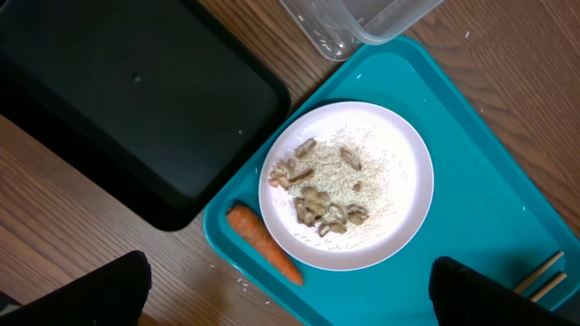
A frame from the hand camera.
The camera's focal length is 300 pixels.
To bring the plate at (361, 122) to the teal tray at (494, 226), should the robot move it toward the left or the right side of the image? Right.
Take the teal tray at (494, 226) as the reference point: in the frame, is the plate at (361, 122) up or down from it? Up.
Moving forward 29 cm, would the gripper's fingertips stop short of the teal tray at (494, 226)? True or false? False.
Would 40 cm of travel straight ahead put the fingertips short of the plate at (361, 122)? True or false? False.
